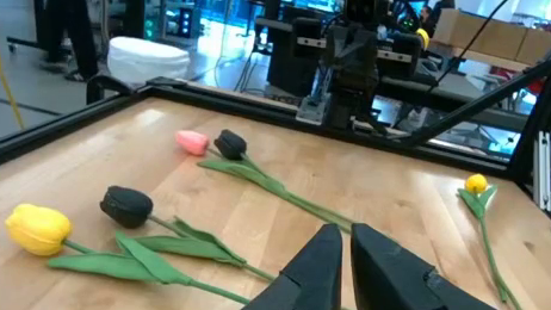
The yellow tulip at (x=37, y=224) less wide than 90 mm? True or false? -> True
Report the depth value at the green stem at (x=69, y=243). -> 323 mm
